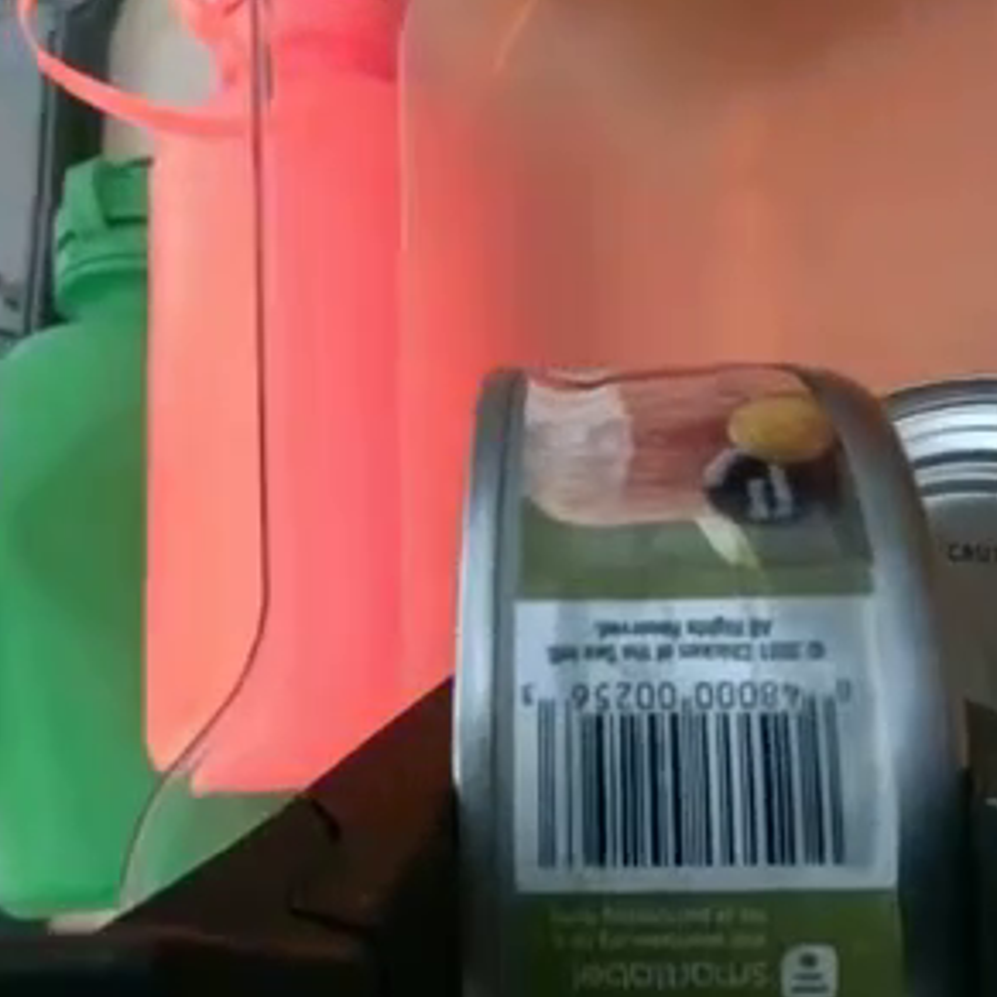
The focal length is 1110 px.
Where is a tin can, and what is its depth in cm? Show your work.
Pixel: (707, 728)
Edge pixels: (457, 733), (957, 733)
Apparent span = 957 − 457 = 500 px
Physical span ≈ 3.4 cm
Depth = focal length × physical span ÷ apparent span = 1110 × 3.4 ÷ 500 = 7.5 cm
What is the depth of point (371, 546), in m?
0.17
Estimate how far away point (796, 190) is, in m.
0.20
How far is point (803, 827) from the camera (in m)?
0.07
